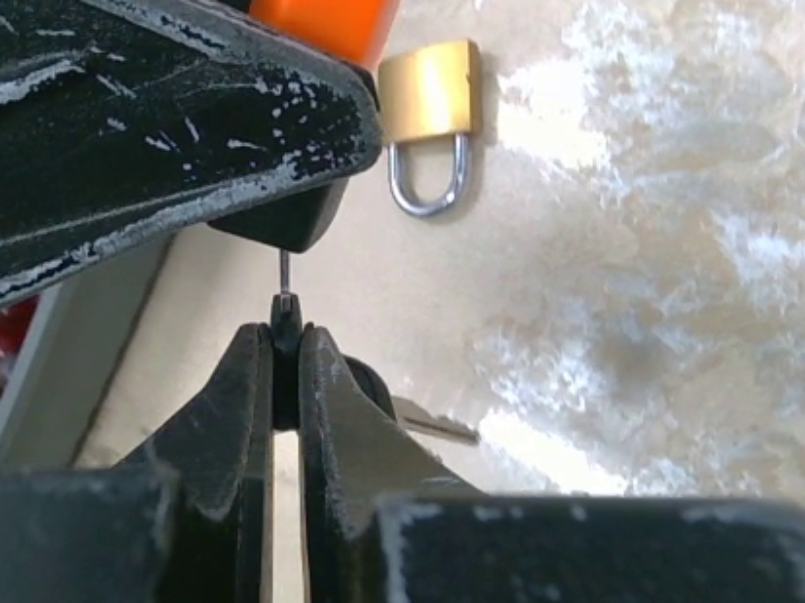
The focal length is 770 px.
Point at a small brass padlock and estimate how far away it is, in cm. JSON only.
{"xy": [429, 84], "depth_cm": 25.7}
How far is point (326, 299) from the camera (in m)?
0.291
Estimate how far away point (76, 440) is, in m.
0.367
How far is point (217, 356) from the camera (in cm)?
32.6
